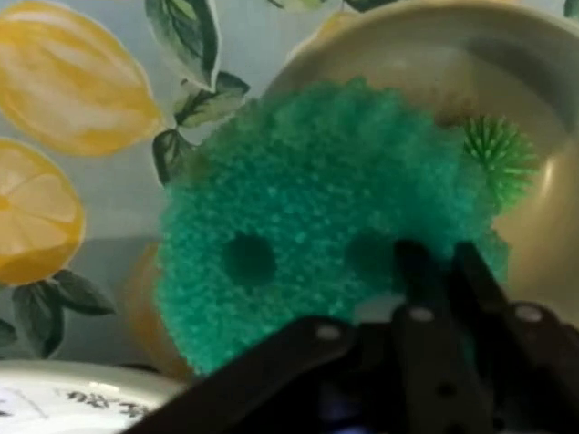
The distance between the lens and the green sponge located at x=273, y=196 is 0.163 metres.
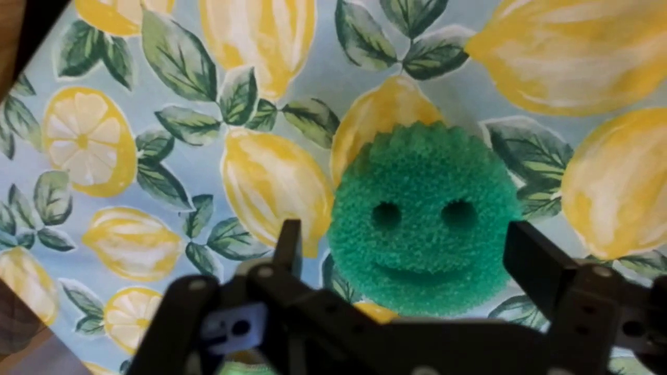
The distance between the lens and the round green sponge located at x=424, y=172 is 0.175 metres.
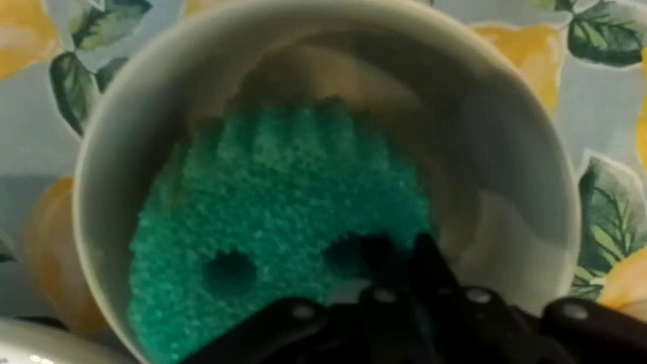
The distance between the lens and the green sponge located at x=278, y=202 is 0.157 metres.
